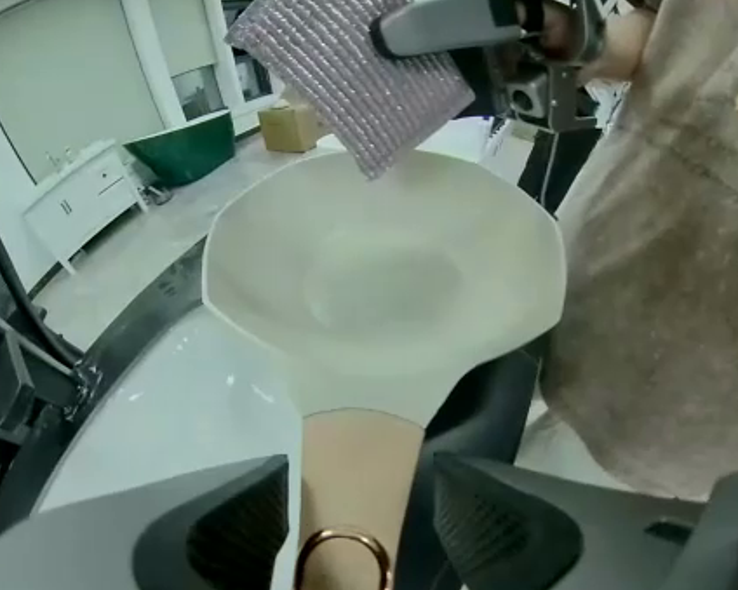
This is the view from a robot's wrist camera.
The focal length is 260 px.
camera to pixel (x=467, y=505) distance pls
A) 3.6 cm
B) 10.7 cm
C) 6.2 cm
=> C
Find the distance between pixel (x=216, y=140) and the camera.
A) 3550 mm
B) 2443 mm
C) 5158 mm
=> B
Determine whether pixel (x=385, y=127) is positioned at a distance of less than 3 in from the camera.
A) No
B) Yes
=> A
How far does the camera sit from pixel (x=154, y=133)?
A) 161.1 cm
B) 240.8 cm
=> B
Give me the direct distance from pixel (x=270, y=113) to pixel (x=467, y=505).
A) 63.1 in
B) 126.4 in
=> B
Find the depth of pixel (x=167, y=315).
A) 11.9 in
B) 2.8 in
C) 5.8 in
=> A
